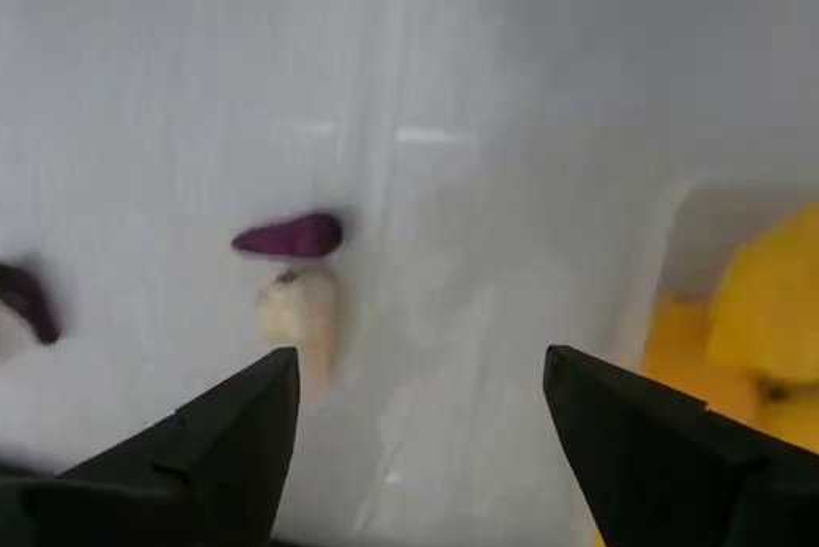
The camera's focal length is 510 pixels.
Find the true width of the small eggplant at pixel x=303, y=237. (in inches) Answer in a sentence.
The small eggplant at pixel x=303, y=237 has a width of 0.7 inches.
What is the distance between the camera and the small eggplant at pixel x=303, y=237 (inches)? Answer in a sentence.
The camera's distance to the small eggplant at pixel x=303, y=237 comes out to 9.4 inches.
